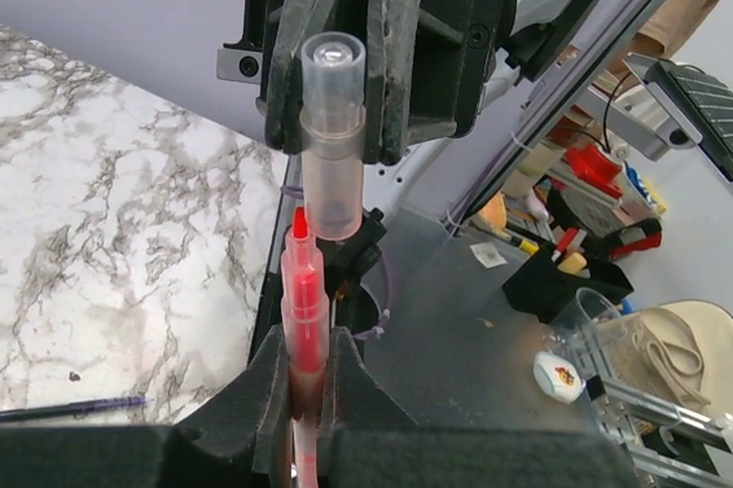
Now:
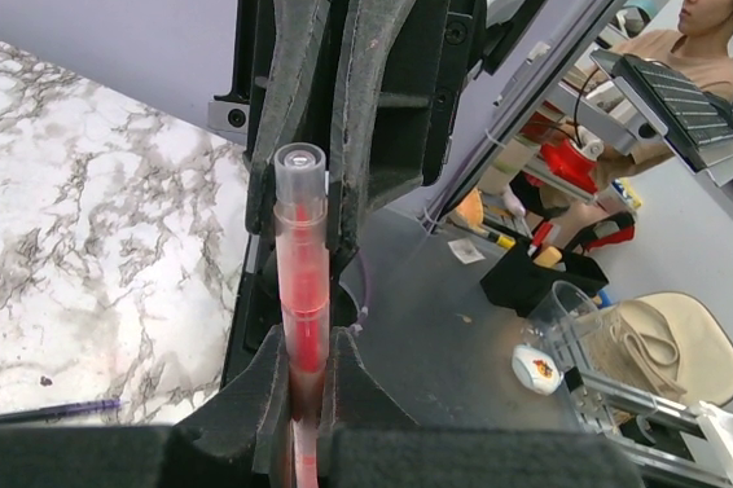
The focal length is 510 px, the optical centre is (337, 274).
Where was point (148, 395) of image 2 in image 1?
[172, 393]
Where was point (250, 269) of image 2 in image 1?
[273, 270]
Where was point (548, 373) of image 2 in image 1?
[570, 381]
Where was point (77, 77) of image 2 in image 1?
[106, 75]
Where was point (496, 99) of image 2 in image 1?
[524, 102]
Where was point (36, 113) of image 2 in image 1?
[67, 111]
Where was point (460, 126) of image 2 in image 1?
[486, 129]
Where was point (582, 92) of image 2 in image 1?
[612, 97]
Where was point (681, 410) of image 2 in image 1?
[706, 422]
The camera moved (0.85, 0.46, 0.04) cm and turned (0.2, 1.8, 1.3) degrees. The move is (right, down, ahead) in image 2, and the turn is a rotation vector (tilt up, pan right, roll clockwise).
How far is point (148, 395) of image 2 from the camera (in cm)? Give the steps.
Match in image 1: (172, 393)
Lens distortion: small
Corrected for the turn = (172, 393) rotated by (-0.2, -1.8, -1.3) degrees = (157, 400)
Shift in x = 157 − 148 = 9 px, too small to triangulate
Estimated depth ≈ 43.9 cm
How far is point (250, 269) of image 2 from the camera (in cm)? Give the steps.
Match in image 1: (273, 270)
Lens distortion: small
Corrected for the turn = (273, 270) rotated by (-0.2, -1.8, -1.3) degrees = (257, 273)
Shift in x = 257 − 250 = 7 px, too small to triangulate
Estimated depth ≈ 59.7 cm
